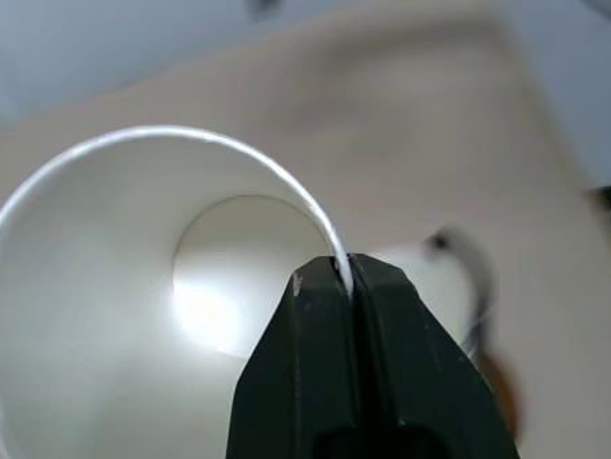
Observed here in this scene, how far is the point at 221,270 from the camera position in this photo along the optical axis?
154 mm

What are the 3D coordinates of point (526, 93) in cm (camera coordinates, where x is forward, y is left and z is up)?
(46.5, -18.7, 11.5)

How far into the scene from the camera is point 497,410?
0.206ft

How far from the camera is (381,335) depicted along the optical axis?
0.225 ft

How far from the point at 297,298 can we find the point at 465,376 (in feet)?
0.079

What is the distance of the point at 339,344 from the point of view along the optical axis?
6.8cm

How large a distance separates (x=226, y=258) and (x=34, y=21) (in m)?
0.875

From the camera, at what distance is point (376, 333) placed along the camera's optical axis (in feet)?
0.228

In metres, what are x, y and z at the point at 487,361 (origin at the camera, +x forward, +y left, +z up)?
(0.325, -0.108, -0.078)

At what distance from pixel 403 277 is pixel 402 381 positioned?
0.069 feet

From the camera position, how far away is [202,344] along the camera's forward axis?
154mm

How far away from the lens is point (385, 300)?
0.074 metres

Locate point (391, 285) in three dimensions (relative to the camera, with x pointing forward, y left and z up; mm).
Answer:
(78, -12, -8)

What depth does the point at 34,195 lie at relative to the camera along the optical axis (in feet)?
0.292

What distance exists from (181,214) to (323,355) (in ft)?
0.297

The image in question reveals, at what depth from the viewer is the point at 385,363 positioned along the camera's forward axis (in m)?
0.065
